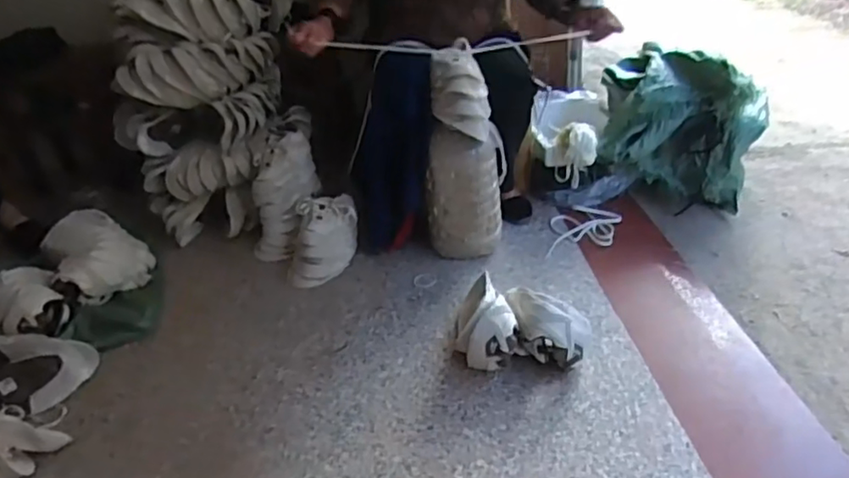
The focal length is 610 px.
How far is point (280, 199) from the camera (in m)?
1.57
